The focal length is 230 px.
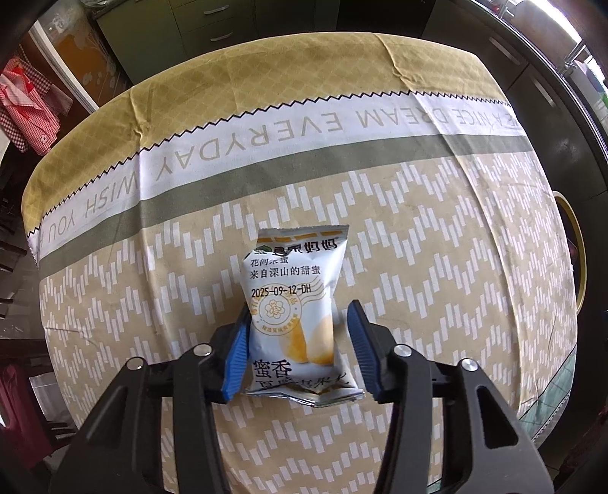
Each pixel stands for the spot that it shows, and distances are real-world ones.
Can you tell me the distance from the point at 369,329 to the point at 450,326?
8.2 centimetres

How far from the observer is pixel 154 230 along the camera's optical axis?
13.3 cm

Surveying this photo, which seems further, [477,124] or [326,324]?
[477,124]

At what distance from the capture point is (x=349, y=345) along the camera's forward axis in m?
0.123

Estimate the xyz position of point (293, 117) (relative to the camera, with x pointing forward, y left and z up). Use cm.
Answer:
(15.4, 0.6, 9.7)

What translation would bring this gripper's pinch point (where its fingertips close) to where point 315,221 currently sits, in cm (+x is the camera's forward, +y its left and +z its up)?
(0.7, -0.8, 5.1)

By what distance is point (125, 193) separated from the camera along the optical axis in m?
0.139

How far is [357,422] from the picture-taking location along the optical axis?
0.113 metres

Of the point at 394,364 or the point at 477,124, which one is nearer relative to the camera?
the point at 394,364

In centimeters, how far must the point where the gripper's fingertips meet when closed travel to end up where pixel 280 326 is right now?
3.7

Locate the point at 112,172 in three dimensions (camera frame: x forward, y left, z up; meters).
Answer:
(0.143, 0.161, 0.065)

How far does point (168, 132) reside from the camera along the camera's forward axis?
0.489ft

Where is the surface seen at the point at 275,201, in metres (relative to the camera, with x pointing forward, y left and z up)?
(0.140, 0.016, 0.028)

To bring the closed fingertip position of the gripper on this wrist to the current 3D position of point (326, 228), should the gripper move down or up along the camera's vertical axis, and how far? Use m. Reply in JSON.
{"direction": "up", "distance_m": 0.045}

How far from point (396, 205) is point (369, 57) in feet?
0.496

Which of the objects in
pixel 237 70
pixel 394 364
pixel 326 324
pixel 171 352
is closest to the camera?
pixel 394 364

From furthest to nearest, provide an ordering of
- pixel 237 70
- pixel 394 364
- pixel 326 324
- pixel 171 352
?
pixel 237 70, pixel 171 352, pixel 326 324, pixel 394 364

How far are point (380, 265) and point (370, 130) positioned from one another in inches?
3.94

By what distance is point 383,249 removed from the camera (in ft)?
0.444

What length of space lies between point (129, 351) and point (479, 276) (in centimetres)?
25.3

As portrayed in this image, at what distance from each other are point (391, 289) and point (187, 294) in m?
0.122

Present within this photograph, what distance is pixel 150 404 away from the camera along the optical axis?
5.3 cm

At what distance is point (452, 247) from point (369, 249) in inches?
2.49

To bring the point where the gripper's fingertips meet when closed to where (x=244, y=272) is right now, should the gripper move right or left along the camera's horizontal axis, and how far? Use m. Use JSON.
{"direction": "left", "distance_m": 0.026}

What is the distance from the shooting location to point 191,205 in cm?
13.8

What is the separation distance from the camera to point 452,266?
134 millimetres

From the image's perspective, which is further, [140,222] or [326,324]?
[140,222]
